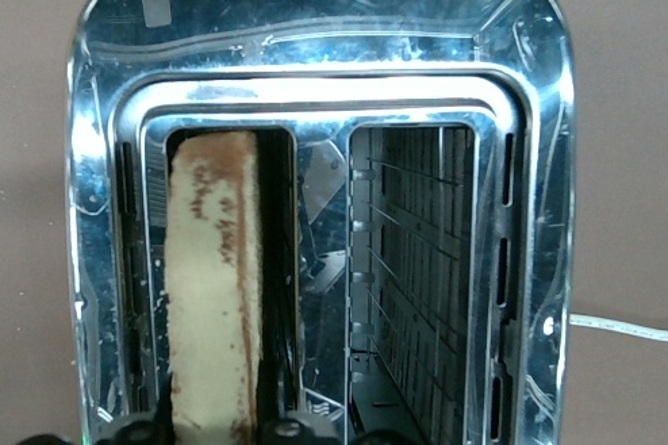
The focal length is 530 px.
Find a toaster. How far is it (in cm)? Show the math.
Location: (394, 58)
Opposite edges: (67, 206), (573, 227)
Apparent size = sqrt((573 - 67)**2 + (227 - 206)**2) = 506 px
True size ~ 15.0 cm
Distance from the camera = focal length * true size / apparent size = 530 * 15.0 / 506 = 15.7 cm
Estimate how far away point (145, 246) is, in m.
0.15
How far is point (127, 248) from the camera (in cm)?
15.3
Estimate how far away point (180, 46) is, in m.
0.14
